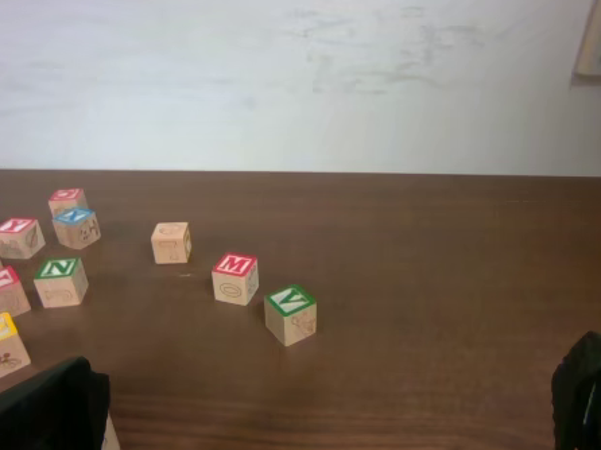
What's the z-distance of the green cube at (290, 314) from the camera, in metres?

0.322

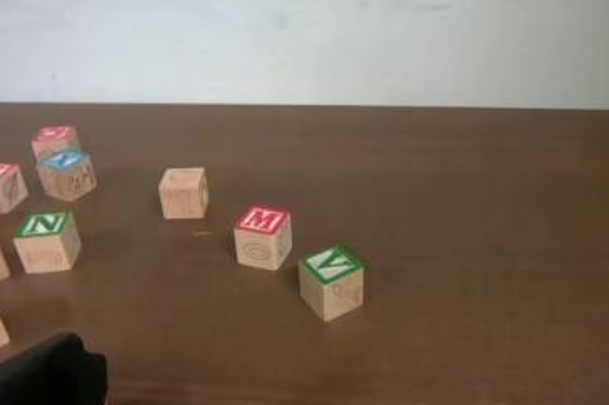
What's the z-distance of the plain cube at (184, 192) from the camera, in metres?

0.414

